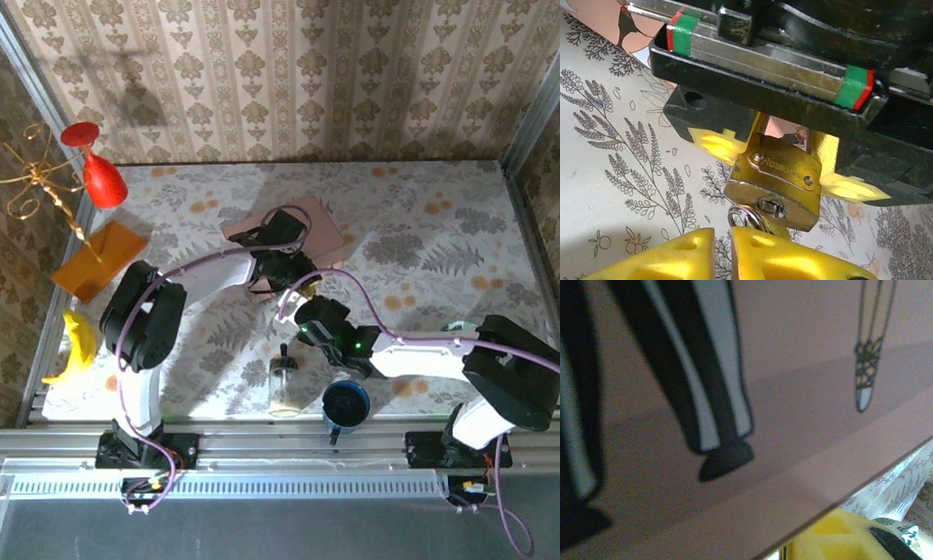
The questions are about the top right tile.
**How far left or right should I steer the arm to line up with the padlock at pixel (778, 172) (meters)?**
It comes to 0.016 m to the right.

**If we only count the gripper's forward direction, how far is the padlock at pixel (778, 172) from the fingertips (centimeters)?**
Estimated 1.5 cm.

